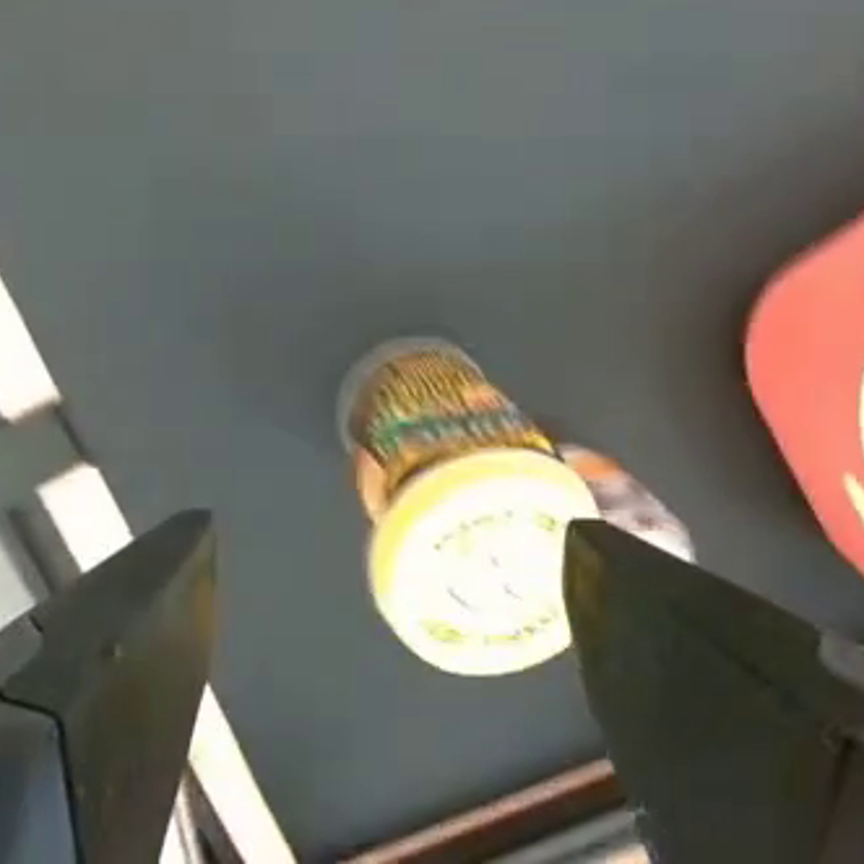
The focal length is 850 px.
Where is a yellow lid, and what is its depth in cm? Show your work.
Location: (467, 534)
Edges: (452, 672), (501, 449)
Apparent size = √((501 - 452)² + (672 - 449)²) = 228 px
Physical size ≈ 5.0 cm
Distance from the camera = focal length · physical size / apparent size = 850 · 5.0 / 228 = 18.6 cm
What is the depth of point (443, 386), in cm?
22.5
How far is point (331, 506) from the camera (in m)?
0.279
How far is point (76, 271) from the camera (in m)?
0.253
